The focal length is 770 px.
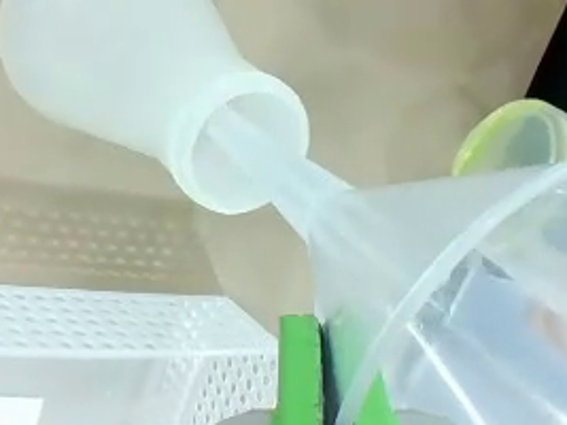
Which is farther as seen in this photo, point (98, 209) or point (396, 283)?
point (98, 209)

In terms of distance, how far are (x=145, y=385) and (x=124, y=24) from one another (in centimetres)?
28.8

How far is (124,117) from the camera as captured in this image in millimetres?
269

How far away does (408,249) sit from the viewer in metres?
0.13

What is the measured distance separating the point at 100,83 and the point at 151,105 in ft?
0.13

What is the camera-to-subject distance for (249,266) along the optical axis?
1.617 ft

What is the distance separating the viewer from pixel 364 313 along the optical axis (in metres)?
0.12

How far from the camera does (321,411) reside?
0.397 feet

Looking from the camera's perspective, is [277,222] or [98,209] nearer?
[98,209]

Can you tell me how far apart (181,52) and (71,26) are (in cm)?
7.4

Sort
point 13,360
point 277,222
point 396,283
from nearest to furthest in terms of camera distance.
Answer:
1. point 396,283
2. point 13,360
3. point 277,222

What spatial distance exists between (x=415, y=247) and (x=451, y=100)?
41.2 centimetres

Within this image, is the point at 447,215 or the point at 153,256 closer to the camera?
the point at 447,215

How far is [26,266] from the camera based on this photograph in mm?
412

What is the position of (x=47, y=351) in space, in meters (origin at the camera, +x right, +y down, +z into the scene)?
(-0.114, 0.068, 0.360)

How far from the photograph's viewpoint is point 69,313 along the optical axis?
0.41 metres

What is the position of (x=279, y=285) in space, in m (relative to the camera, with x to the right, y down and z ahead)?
(-0.003, 0.049, 0.515)

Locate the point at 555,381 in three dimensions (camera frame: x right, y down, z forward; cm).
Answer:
(6.2, 3.9, 16.8)

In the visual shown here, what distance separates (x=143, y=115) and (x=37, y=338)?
6.52 inches

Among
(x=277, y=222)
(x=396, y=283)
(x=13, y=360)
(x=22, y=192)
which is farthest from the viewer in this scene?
(x=277, y=222)

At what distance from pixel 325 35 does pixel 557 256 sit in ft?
1.00

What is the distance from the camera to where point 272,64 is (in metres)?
0.43

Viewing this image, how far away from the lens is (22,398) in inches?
17.76
